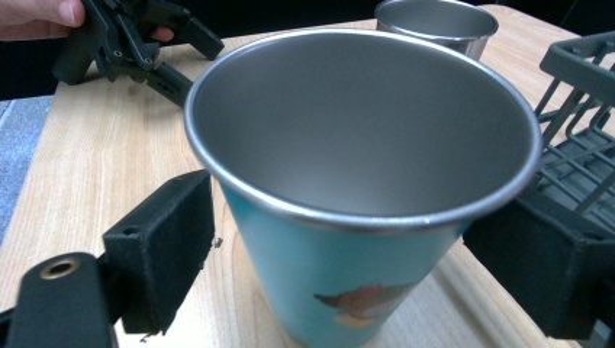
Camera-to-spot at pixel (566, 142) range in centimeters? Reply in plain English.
The depth of the spot at pixel (566, 142) is 18.8 cm.
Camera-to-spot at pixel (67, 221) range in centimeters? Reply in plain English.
The depth of the spot at pixel (67, 221) is 18.6 cm.
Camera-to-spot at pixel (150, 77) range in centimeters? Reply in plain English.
The depth of the spot at pixel (150, 77) is 24.1 cm.
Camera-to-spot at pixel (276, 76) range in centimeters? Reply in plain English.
The depth of the spot at pixel (276, 76) is 10.8 cm.
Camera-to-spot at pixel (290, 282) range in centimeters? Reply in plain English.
The depth of the spot at pixel (290, 282) is 8.5 cm.
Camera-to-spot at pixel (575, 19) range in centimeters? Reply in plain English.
The depth of the spot at pixel (575, 19) is 104.8 cm.
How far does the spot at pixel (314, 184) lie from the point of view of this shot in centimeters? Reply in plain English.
The spot at pixel (314, 184) has a depth from the camera of 13.7 cm.
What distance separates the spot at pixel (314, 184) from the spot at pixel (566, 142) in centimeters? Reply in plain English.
Measured in 3D, the distance from the spot at pixel (314, 184) to the spot at pixel (566, 142) is 16.3 cm.
